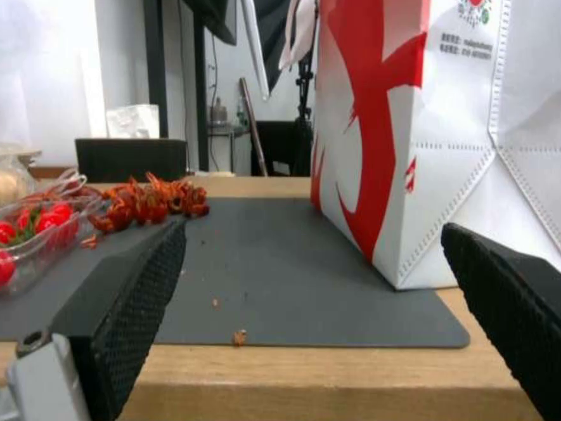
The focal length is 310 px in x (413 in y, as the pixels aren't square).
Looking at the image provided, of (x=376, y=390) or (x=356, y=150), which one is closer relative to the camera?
(x=376, y=390)

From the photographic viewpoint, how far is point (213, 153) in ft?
6.029

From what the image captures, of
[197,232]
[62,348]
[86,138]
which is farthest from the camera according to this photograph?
[86,138]

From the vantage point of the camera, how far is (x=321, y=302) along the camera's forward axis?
10.02 inches

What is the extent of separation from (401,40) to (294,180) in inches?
20.04

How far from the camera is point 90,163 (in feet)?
2.356

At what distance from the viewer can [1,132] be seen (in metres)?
0.809

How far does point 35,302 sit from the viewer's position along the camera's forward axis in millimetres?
257

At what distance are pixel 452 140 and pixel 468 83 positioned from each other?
1.44 inches

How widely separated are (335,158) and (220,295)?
197 mm

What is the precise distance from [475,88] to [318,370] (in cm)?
21.4

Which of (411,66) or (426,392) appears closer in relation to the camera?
(426,392)

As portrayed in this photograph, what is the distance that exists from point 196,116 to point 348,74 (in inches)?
45.45

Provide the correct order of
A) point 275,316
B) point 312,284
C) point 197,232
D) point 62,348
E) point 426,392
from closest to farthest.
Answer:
1. point 62,348
2. point 426,392
3. point 275,316
4. point 312,284
5. point 197,232

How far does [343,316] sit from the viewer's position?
0.236m

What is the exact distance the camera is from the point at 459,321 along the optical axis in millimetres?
226

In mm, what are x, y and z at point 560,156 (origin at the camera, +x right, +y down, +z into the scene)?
(256, -37, 272)

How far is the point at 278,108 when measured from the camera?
2808 mm

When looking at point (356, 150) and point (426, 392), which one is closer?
point (426, 392)

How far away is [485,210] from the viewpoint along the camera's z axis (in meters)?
0.268

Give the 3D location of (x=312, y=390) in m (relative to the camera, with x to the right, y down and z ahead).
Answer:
(0.019, 0.079, 0.176)

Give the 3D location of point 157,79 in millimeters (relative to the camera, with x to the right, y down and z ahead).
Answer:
(-366, -293, 921)

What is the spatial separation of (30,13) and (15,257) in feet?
2.437
